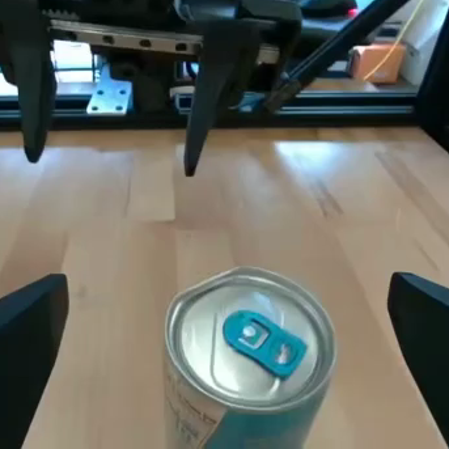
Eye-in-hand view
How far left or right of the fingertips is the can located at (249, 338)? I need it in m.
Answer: 0.011m to the right
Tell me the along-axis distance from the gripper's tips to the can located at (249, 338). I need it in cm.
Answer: About 1.1cm
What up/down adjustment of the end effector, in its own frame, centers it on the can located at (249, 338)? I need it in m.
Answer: 0.022m down
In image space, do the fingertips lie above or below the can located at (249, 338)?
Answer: Above
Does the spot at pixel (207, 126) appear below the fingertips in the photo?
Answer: No
